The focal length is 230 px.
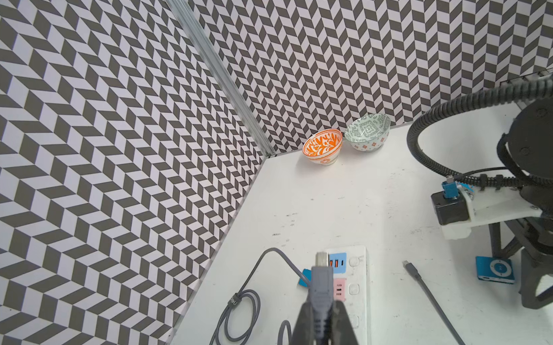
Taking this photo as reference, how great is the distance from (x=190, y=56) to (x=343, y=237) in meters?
0.561

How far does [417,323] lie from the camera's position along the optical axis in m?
0.266

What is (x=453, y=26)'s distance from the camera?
0.453 meters

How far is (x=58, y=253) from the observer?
38.3 centimetres

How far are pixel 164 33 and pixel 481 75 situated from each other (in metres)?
0.755

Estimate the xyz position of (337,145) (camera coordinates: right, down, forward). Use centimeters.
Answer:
(15.8, -6.3, 55.3)

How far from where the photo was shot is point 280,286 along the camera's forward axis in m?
0.415

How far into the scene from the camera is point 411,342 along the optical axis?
25.7 cm

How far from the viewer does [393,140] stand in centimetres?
52.8

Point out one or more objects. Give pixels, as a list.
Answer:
- grey cable [234, 300]

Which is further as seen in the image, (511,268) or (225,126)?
(225,126)

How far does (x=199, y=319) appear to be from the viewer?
46.5 cm

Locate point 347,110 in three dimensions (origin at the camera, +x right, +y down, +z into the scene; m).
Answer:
(0.218, -0.173, 0.656)

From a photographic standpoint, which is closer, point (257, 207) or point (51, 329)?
point (51, 329)

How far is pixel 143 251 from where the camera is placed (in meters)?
0.467

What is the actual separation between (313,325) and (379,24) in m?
0.610

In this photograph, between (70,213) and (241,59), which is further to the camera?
(241,59)

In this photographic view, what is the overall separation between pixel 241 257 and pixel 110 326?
0.231 metres
